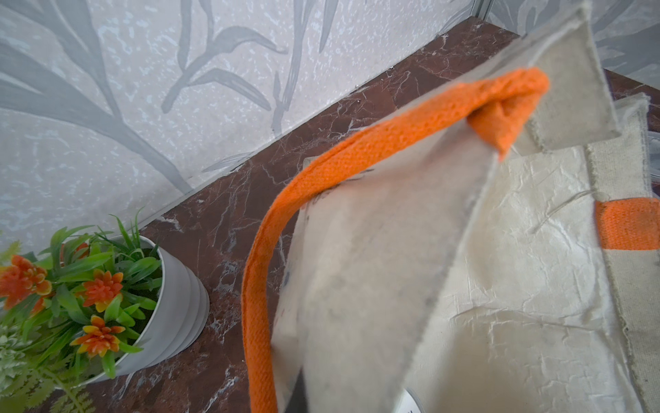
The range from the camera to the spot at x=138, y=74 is 29.9 cm.
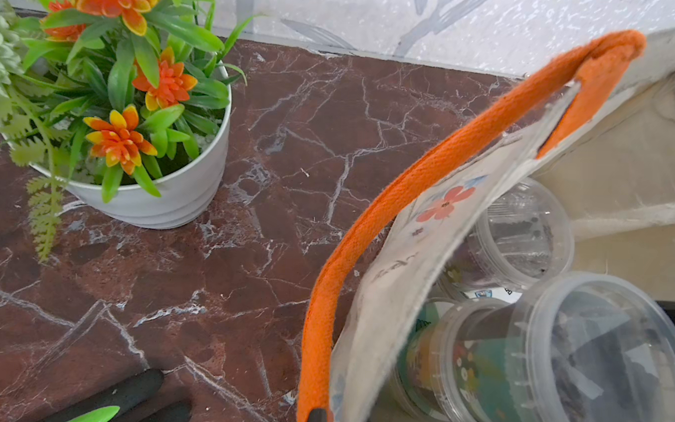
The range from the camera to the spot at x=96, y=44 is 16.6 cm.
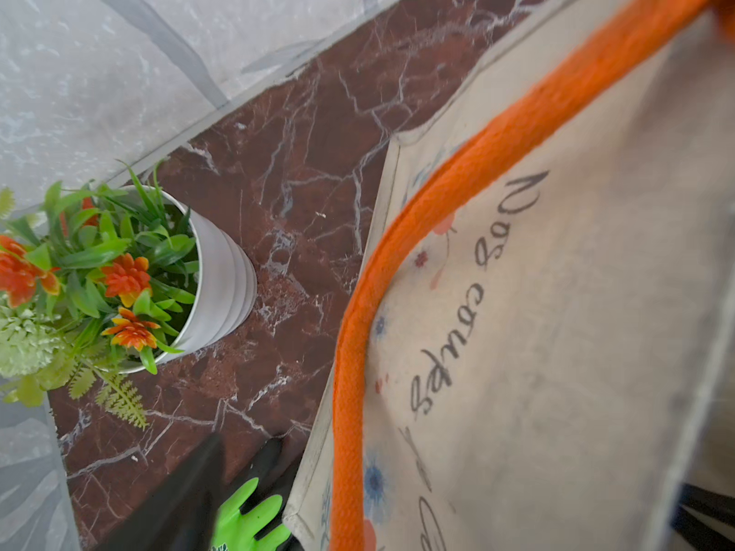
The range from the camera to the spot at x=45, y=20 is 22.6 cm.
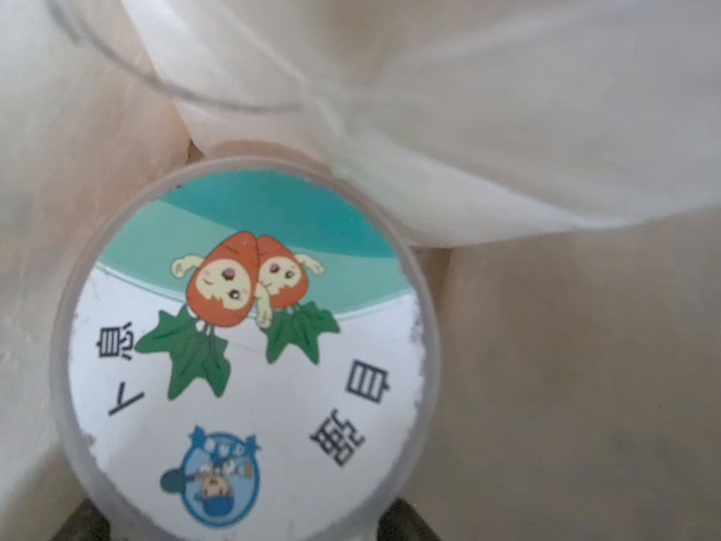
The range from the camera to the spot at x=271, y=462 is 8.4 cm.
